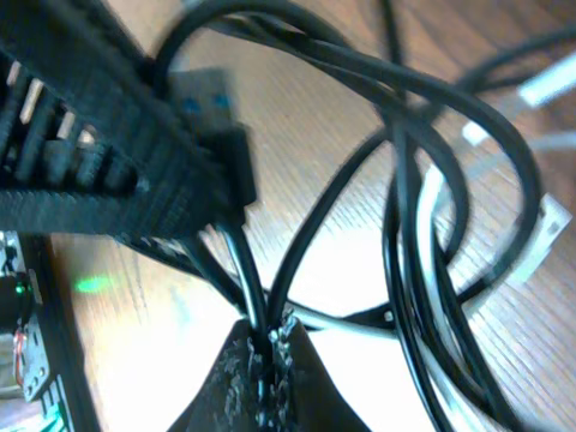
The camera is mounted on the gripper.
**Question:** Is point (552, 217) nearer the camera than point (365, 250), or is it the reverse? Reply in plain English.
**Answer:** point (552, 217)

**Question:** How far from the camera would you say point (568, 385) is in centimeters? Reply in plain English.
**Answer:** Approximately 14.9 cm.

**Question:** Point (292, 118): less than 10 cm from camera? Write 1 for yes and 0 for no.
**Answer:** 0

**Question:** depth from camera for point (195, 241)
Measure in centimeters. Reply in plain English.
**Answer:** Maybe 7.5 cm.

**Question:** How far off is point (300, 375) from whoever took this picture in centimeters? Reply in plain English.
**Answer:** Close to 6.6 cm.

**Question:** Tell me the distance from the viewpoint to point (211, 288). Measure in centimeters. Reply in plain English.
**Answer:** It's roughly 26.5 cm from the lens.

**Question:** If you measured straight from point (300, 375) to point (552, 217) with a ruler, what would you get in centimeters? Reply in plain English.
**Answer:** Estimated: 13.5 cm.

